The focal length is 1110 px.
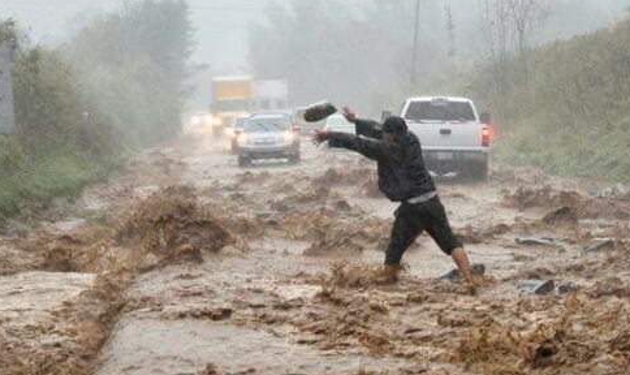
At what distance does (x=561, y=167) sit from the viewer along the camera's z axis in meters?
28.2

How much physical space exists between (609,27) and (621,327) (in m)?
32.4

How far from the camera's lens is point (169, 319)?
8.98m

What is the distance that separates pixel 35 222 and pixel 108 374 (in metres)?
10.8

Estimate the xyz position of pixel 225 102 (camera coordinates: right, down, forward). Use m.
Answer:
(-4.36, -4.19, 55.50)

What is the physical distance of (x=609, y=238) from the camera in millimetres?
13680

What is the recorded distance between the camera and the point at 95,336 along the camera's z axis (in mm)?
8682

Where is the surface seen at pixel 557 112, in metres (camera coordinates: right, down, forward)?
(7.82, -2.42, 35.56)

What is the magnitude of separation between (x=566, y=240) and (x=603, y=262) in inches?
95.4

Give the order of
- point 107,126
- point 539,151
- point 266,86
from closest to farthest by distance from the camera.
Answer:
point 539,151 < point 107,126 < point 266,86

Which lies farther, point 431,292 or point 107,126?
point 107,126

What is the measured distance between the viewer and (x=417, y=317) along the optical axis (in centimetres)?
887

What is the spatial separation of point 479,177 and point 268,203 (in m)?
5.83

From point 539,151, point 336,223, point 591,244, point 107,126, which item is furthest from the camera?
point 107,126

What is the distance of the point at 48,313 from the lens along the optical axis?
9469 mm

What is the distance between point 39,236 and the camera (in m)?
15.3

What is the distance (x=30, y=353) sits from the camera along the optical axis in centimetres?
811

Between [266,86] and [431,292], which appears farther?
[266,86]

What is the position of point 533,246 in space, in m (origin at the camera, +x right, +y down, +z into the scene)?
(2.75, 0.74, 13.89)

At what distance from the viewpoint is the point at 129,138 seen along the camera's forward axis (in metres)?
48.6

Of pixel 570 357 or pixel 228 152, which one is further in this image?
pixel 228 152

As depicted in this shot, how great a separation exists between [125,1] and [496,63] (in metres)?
30.3

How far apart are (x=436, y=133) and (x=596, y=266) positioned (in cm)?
1148
